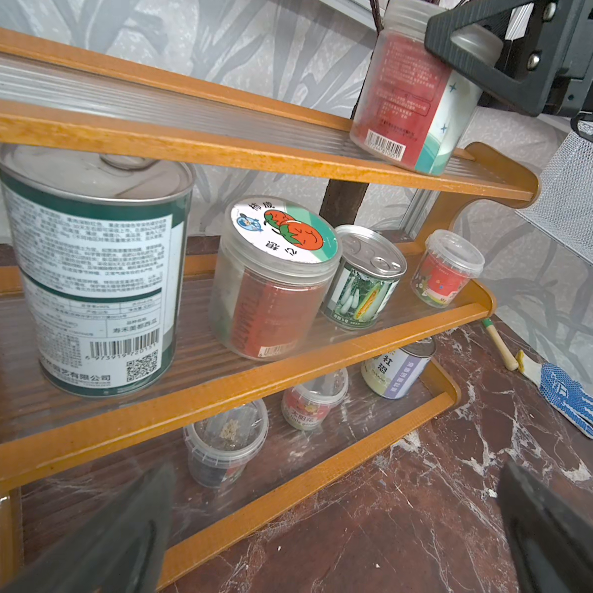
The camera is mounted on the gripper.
For the fingertips to be even with the tomato-lid jar, the arm must advance 193 mm.
The alignment correction needed for the tomato-lid jar in the end effector's frame is 55 mm to the right and 101 mm up.
